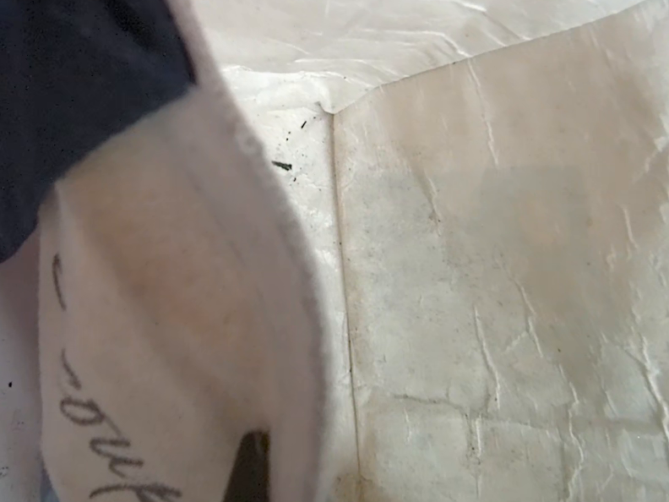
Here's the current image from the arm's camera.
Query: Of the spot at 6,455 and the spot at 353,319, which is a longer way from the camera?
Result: The spot at 353,319 is further away.
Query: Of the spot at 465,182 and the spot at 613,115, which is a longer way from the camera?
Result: The spot at 465,182 is further away.
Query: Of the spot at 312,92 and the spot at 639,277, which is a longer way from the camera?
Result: The spot at 312,92 is further away.
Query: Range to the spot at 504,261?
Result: I'd estimate 0.264 m.
